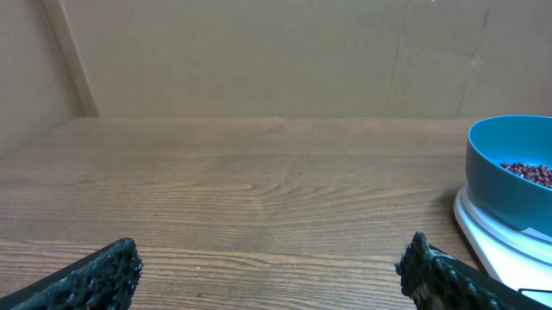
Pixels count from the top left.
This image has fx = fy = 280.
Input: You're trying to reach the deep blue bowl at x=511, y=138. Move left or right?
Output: Right.
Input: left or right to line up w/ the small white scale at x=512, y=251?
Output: Right.
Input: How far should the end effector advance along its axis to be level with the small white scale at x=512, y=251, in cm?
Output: About 12.3 cm.
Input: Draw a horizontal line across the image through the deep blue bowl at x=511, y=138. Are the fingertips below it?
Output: Yes.
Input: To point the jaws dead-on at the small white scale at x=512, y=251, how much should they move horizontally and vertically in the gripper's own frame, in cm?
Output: Right by 22.0 cm and down by 12.1 cm.
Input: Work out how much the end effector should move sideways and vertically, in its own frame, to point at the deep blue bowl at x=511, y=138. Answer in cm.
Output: Right by 28.2 cm and down by 5.6 cm.
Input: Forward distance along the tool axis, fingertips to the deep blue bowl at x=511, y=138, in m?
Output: About 0.240 m.
